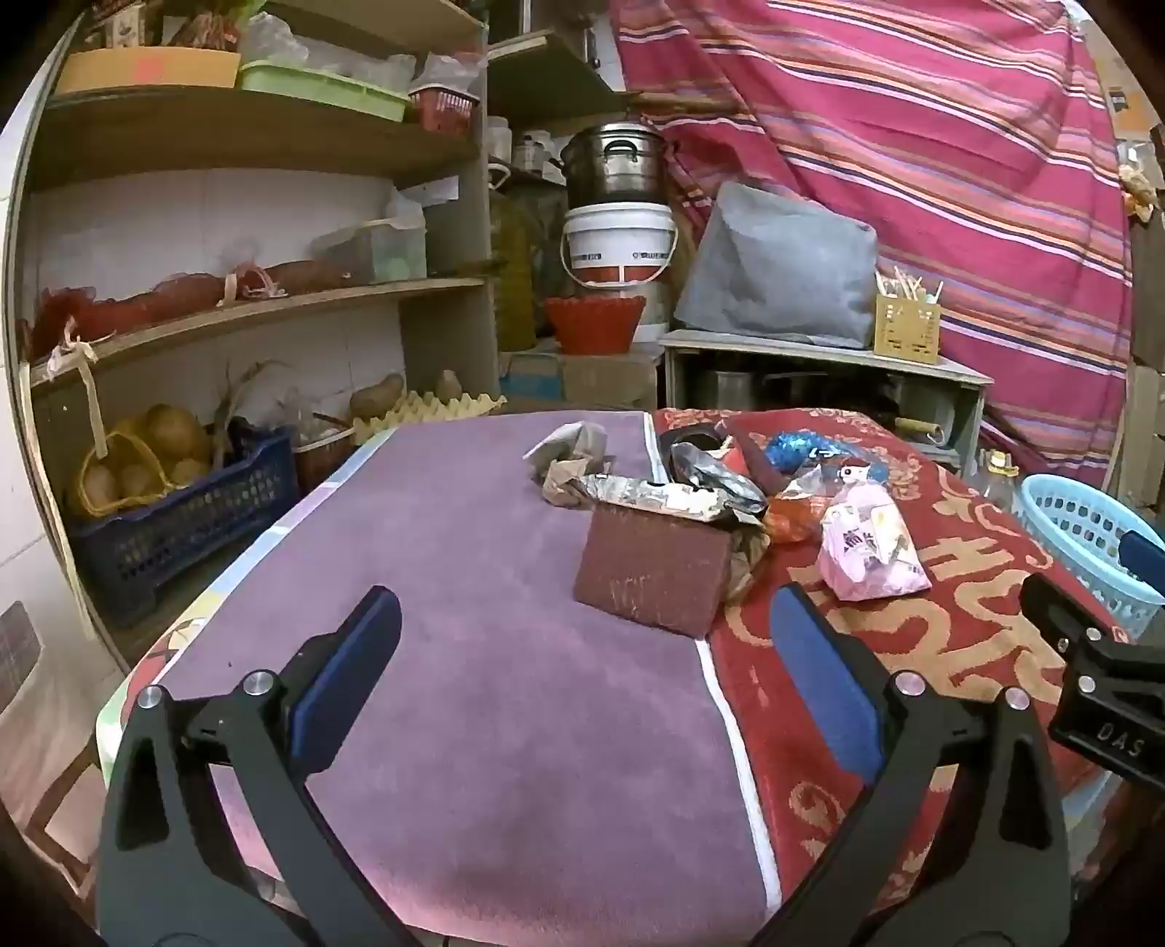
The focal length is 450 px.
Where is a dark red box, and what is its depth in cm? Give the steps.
Pixel: (651, 572)
Endpoints: (641, 624), (668, 517)
Apparent size = sqrt((668 - 641)^2 + (624 - 517)^2) = 110 px
Actual size: about 6.2 cm
Distance = focal length * actual size / apparent size = 450 * 6.2 / 110 = 25.4 cm
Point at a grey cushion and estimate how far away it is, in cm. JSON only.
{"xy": [783, 269], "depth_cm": 85.6}
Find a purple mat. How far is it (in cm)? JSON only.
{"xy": [466, 656], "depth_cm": 22.1}
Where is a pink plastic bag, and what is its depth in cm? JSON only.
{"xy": [869, 550], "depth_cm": 20.7}
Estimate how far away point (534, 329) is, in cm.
119.5
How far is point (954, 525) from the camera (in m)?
0.29
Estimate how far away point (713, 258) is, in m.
0.99
